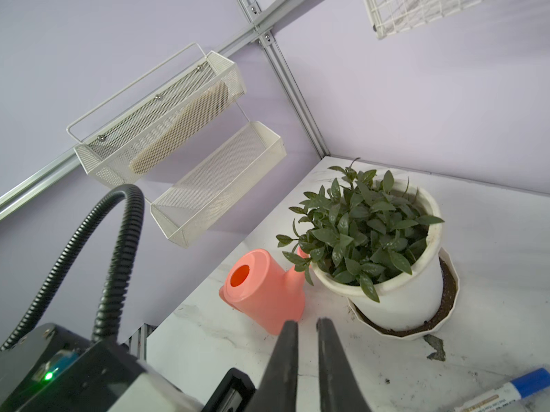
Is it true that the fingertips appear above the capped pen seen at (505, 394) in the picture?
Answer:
yes
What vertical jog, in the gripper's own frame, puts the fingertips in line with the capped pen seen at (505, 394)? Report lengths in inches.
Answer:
down by 7.1 inches
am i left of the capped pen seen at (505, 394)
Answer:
yes
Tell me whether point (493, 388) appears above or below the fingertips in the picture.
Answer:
below
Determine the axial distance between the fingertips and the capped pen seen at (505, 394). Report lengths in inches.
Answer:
about 2.4 inches
